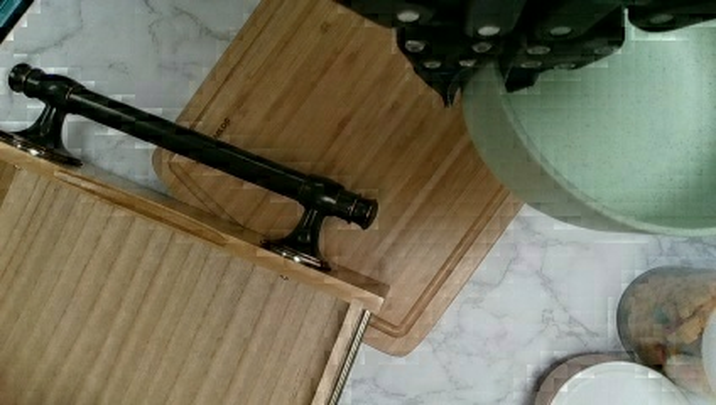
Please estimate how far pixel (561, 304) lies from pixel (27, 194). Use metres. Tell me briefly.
Best guess: 0.483 m.

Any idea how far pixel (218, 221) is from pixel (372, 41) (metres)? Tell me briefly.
Straight line: 0.205 m.

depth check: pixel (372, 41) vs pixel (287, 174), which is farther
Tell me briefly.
Probably pixel (372, 41).

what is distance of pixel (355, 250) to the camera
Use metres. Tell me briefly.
Around 0.453 m.

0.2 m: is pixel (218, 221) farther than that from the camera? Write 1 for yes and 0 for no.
1

